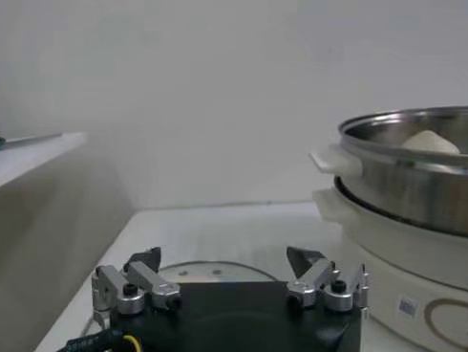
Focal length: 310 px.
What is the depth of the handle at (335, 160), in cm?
34.3
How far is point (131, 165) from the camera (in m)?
0.734
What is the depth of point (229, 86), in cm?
66.2
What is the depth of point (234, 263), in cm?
51.2
